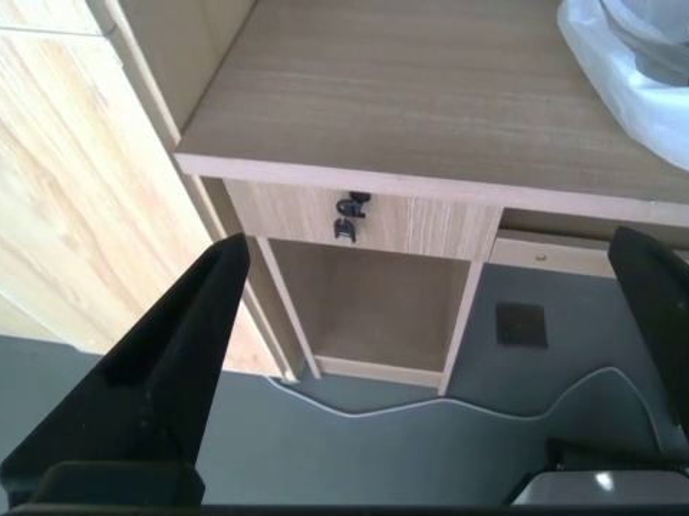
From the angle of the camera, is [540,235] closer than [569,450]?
Yes

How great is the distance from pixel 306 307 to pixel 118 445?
750mm

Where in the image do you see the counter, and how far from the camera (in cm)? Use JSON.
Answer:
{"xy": [398, 86], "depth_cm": 48.9}

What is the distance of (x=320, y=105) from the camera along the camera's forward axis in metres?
0.479

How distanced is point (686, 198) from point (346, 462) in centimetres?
77.6

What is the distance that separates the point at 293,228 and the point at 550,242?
28.0 cm

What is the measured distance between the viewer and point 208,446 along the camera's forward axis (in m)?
0.988

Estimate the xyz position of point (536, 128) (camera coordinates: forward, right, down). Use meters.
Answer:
(0.444, 0.185, -0.124)

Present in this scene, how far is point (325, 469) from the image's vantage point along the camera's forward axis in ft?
3.069

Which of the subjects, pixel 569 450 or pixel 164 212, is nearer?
pixel 164 212

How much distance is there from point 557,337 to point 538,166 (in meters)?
0.751

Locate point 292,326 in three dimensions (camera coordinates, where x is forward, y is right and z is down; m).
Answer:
(0.866, -0.090, 0.125)

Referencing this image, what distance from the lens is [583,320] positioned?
1062 millimetres

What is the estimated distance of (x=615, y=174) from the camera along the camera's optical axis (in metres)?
0.406

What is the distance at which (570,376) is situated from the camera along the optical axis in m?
0.991

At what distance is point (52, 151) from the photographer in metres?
0.497

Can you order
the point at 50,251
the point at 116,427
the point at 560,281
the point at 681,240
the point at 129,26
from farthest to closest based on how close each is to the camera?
the point at 560,281, the point at 50,251, the point at 681,240, the point at 129,26, the point at 116,427

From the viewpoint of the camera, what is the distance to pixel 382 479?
91.5 cm
